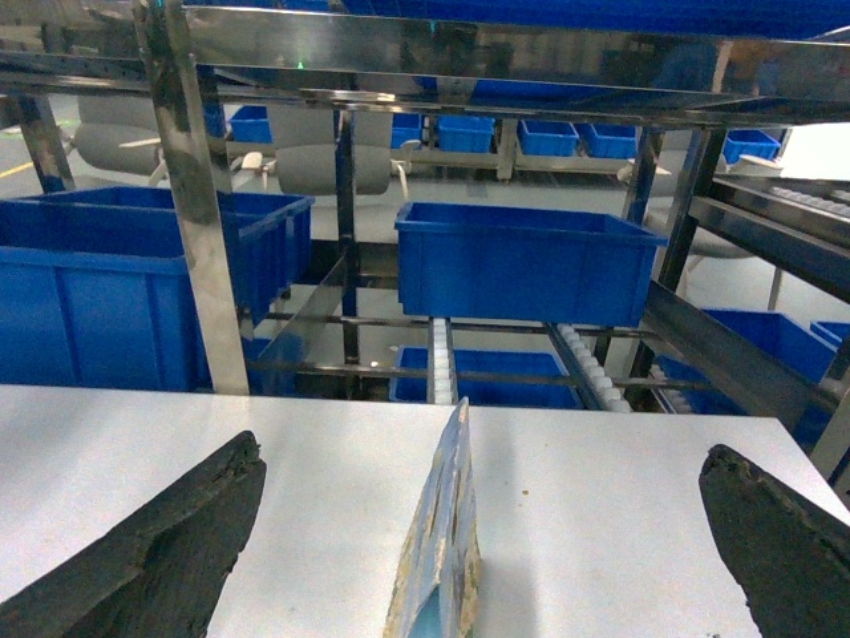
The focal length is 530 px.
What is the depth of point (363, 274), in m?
1.257
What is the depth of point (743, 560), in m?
0.088
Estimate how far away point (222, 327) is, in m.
0.503
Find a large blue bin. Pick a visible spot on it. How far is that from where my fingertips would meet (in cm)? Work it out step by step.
Where the fingertips would meet: pixel (483, 450), depth ≈ 10.1 cm
Large blue bin: pixel (449, 278), depth ≈ 94.1 cm
Ahead = object depth - fingertip depth = 94.1 - 10.1 = 84.0 cm
Right of the fingertips ≈ 1.4 cm
Down from the fingertips ≈ -11.6 cm
Distance = √(ahead² + right² + down²) = √(84.0² + 1.4² + (-11.6)²) = 84.8 cm
